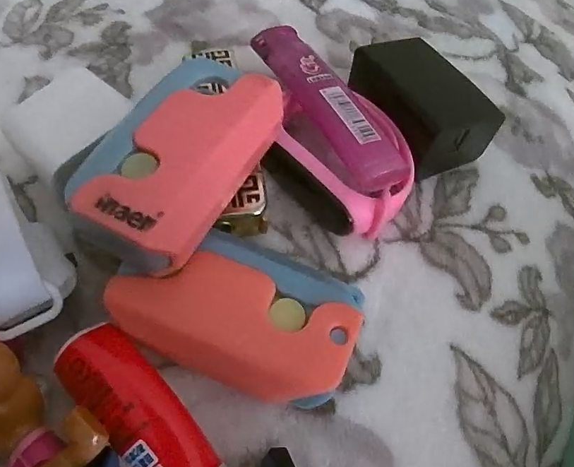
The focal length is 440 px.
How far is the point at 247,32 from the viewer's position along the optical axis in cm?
19.8

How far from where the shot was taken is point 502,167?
18.0cm

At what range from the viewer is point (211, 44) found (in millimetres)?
192

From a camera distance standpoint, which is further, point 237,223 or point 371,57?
point 371,57

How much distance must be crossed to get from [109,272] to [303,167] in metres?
0.074

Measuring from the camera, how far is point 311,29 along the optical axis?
0.204 metres

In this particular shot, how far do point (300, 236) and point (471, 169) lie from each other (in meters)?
0.086

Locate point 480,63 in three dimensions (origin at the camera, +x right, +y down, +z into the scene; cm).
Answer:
(10.9, -9.8, 21.1)

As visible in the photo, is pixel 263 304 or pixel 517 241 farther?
pixel 517 241

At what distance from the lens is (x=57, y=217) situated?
0.473ft

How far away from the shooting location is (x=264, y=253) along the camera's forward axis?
13.0cm

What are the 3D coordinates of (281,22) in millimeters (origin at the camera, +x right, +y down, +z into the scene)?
(3, -109, 205)

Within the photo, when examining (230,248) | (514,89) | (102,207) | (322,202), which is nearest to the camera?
(102,207)

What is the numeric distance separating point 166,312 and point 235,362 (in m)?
0.023

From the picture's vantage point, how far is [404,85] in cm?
15.4

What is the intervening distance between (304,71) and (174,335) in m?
0.104

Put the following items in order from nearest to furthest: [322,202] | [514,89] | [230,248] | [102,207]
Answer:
1. [102,207]
2. [230,248]
3. [322,202]
4. [514,89]

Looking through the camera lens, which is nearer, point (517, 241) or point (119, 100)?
point (119, 100)

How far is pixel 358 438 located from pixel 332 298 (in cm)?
4.5

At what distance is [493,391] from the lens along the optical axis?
0.444ft

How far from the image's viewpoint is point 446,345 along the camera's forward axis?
0.460 feet

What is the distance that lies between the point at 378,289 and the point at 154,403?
0.083 meters

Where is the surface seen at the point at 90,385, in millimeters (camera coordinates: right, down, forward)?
(-49, 37, 96)
